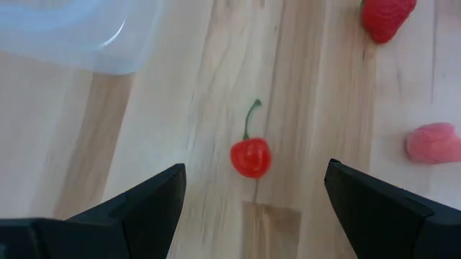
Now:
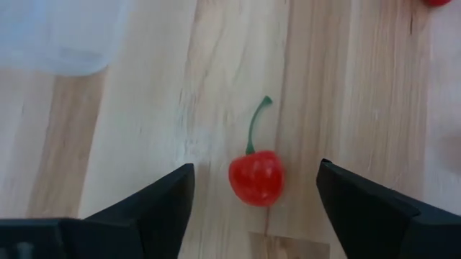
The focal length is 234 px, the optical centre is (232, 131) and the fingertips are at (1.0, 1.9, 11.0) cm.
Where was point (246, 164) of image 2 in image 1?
[243, 147]
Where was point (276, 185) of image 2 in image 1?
[265, 162]
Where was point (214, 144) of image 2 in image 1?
[217, 134]
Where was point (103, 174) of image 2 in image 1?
[127, 158]
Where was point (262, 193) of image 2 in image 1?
[254, 168]
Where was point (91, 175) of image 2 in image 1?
[117, 159]
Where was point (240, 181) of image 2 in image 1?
[238, 159]
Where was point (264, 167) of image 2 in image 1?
[256, 149]
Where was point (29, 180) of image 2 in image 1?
[65, 160]
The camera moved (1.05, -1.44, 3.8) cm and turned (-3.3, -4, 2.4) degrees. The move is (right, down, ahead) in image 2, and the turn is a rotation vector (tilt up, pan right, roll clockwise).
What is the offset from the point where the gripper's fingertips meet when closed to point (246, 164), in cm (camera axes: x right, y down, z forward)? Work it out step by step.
Same point in image 1: (243, 147)
Lens distortion: small
Without the rotation = (243, 147) rotated by (3.3, 4, -2.4) degrees = (260, 133)
Shift in y = 133 - 164 = -31 px
Pixels from centre = 133 - 131 = 2 px
Depth = (focal length × move down - pixels from centre × move ahead) / shift = (234 × (-1.44) - 2 × 3.8) / (-31) = (-336.96 - 7.6) / (-31) = -344.56 / (-31) = 11.1 cm
Right of the camera = (x - centre x) × depth / focal length = (246 - 232) × 11.1 / 234 = 0.7 cm
Down from the camera = (y - centre y) × depth / focal length = (164 - 131) × 11.1 / 234 = 1.6 cm
From the fingertips = (right, down, depth) - fingertips = (0.7, 1.6, 11.1) - (1.0, 1.9, 11.0) = (-0.3, -0.3, 0.1) cm
Would closing now pinch that exact spot? yes
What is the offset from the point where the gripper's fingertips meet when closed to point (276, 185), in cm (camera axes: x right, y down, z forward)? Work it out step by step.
Same point in image 1: (265, 162)
Lens distortion: small
Without the rotation = (265, 162) rotated by (3.3, 4, -2.4) degrees = (283, 147)
Shift in y = 147 - 185 = -38 px
Pixels from centre = 147 - 131 = 16 px
Depth = (focal length × move down - pixels from centre × move ahead) / shift = (234 × (-1.44) - 16 × 3.8) / (-38) = (-336.96 - 60.8) / (-38) = -397.76 / (-38) = 10.5 cm
Right of the camera = (x - centre x) × depth / focal length = (276 - 232) × 10.5 / 234 = 2.0 cm
Down from the camera = (y - centre y) × depth / focal length = (185 - 131) × 10.5 / 234 = 2.4 cm
From the fingertips = (right, down, depth) - fingertips = (2.0, 2.4, 10.5) - (1.0, 1.9, 11.0) = (1.0, 0.5, -0.5) cm
Would closing now pinch that exact spot? yes
